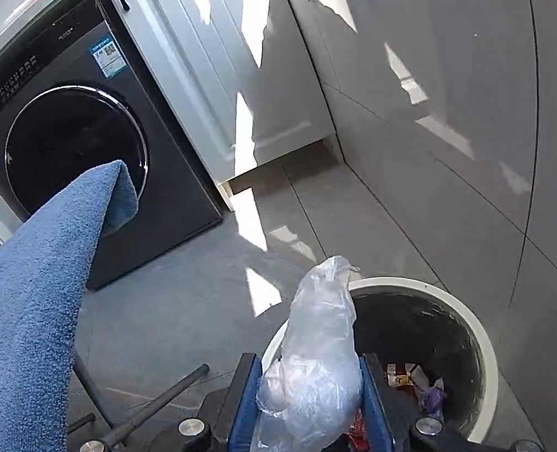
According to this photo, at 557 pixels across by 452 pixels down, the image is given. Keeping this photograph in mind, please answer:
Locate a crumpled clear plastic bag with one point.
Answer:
(314, 362)

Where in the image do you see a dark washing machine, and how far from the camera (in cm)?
(83, 159), 84.9 cm

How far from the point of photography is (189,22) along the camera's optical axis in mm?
759

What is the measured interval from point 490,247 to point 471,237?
0.157ft

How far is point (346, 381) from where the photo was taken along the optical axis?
0.093m

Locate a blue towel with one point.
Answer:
(1, 390)

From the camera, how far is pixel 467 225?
1.418 ft

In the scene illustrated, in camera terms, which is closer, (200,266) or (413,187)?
(413,187)

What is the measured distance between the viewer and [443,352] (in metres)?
0.345

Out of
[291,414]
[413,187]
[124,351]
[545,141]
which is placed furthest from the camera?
[124,351]

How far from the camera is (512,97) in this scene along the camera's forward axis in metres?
0.231

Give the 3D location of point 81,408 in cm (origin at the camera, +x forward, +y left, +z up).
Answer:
(74.4, 58.5, -49.1)

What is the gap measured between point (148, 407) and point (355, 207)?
71.7 centimetres

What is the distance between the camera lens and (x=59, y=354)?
21.4 cm

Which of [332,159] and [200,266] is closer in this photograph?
[200,266]

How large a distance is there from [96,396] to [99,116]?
2.358ft

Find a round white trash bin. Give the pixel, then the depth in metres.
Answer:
[484,352], 0.262 metres

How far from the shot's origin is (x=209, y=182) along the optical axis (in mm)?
1076

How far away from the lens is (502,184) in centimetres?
30.7

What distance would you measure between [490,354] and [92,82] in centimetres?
100.0

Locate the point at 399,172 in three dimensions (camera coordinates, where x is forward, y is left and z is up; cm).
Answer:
(64.4, -23.8, 11.3)
